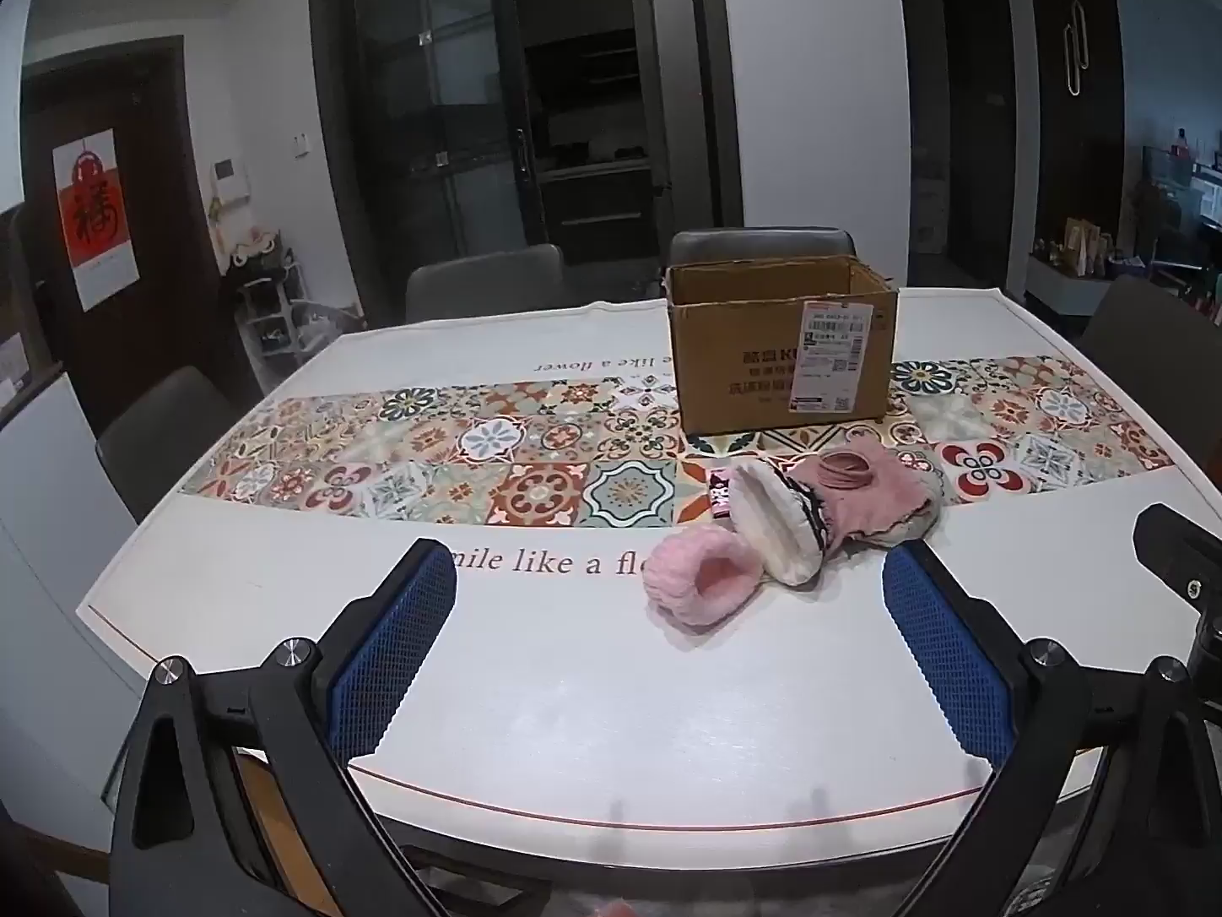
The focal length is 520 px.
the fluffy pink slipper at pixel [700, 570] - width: 2.9 in
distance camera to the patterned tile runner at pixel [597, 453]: 22.1 in
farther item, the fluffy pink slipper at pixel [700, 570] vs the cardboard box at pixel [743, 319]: the cardboard box
